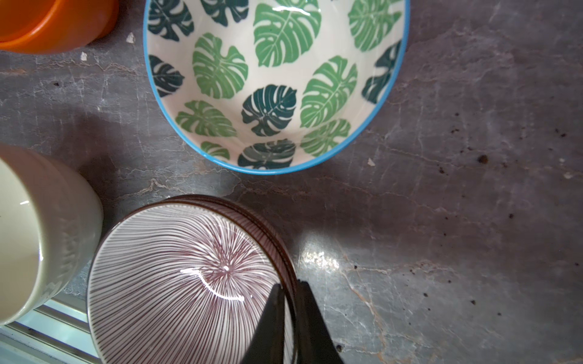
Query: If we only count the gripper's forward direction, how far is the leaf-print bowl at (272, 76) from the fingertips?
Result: Something like 3.5in.
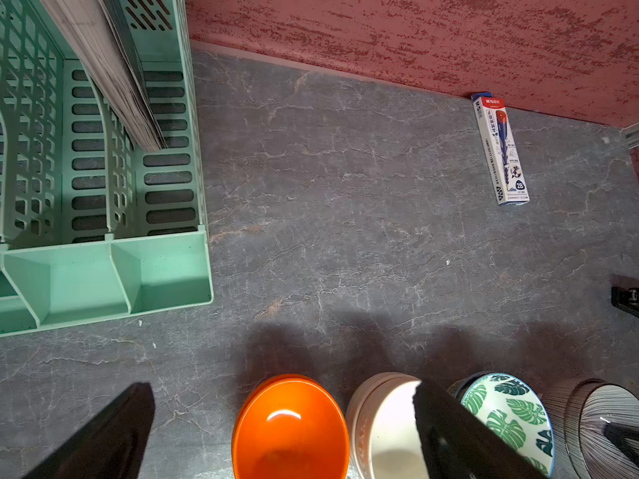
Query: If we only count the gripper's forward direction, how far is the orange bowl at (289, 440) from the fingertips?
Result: Something like 4.3in.
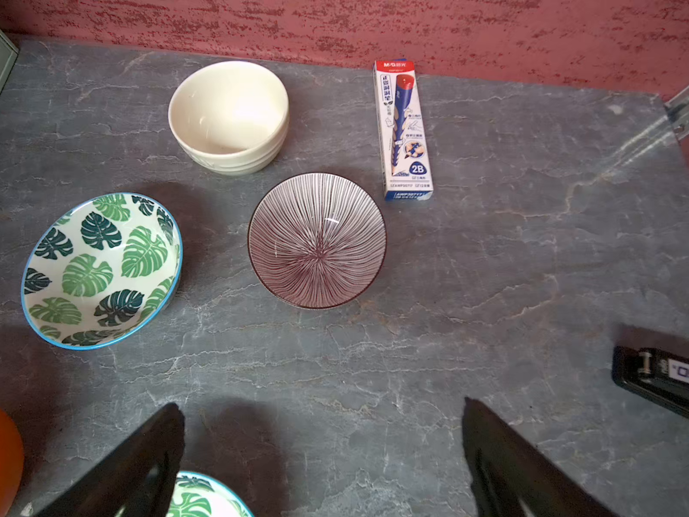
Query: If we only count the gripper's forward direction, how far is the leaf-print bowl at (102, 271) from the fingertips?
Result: Something like 6.8in.
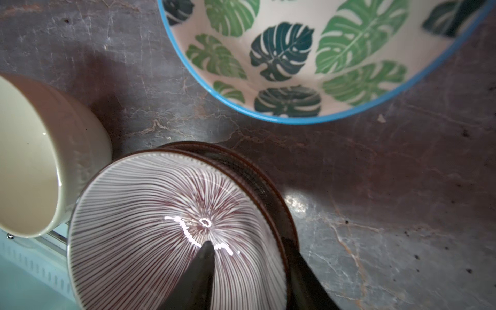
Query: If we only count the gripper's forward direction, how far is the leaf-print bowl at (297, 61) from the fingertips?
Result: Something like 2.2in.
